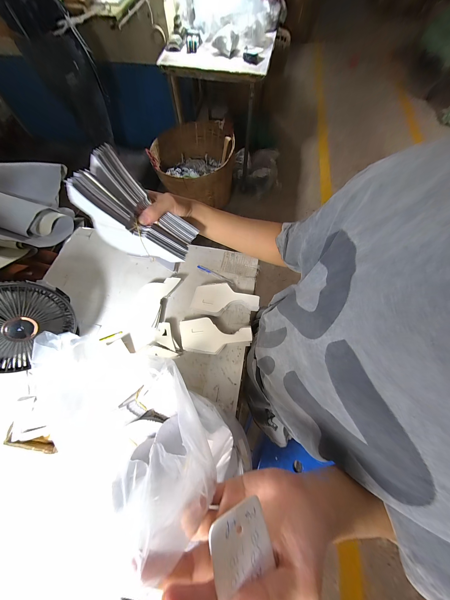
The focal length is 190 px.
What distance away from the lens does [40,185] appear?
112.0cm

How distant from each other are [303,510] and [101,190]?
432 mm

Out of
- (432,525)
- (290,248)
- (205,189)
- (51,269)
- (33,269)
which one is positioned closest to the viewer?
(432,525)

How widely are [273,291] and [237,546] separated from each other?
1.52 metres

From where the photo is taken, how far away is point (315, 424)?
305 millimetres

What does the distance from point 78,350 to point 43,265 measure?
658mm

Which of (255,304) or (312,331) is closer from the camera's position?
(312,331)

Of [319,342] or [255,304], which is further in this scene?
[255,304]

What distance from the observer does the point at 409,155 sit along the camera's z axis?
19.2cm

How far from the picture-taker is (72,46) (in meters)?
1.12

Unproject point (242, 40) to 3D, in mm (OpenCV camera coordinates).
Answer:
(128, -1860, 1391)

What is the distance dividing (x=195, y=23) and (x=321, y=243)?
2.33 meters

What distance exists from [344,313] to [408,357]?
0.07 metres

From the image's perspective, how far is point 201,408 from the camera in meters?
0.38

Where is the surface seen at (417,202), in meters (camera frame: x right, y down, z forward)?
(0.180, -0.091, 0.181)

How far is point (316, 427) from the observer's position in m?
0.30

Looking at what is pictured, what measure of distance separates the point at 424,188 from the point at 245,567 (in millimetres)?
353

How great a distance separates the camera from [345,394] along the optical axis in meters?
0.22

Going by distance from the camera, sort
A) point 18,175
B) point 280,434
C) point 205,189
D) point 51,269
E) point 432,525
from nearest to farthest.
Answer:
point 432,525 < point 280,434 < point 51,269 < point 18,175 < point 205,189

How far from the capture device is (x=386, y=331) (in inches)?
7.27

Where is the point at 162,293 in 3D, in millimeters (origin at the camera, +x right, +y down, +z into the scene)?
(-201, -22, 617)

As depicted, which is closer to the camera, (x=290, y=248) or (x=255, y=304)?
(x=290, y=248)

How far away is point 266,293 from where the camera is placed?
1.60 metres
